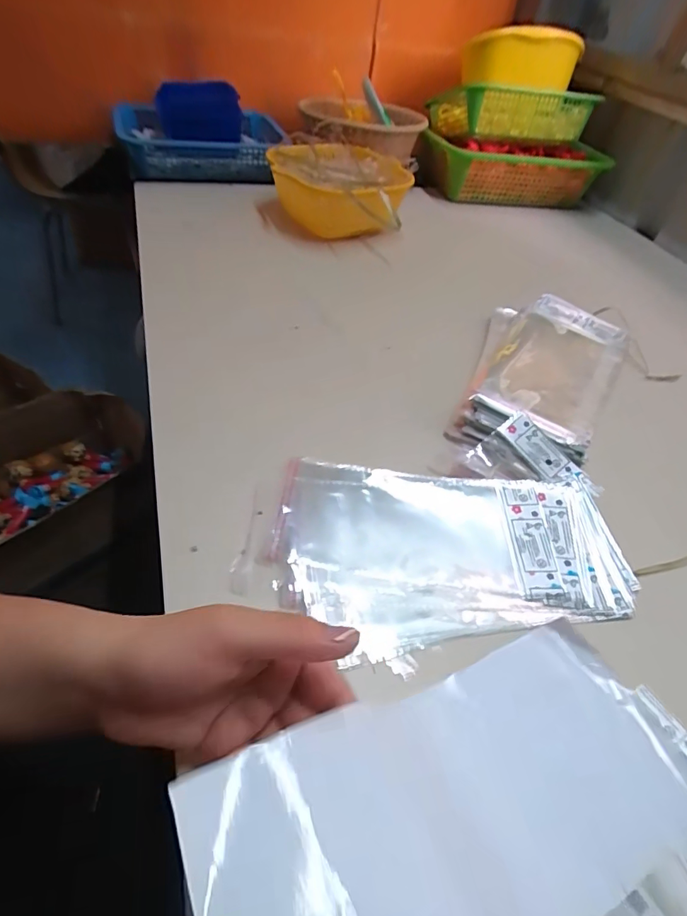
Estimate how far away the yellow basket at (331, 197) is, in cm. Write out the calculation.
Opposite edges: (272, 180), (414, 180)
True size ≈ 23.0 cm
Apparent size = 414 - 272 = 142 px
Focal length ≈ 470 px
Distance = focal length × true size / apparent size = 470 × 23.0 / 142 = 76.1 cm
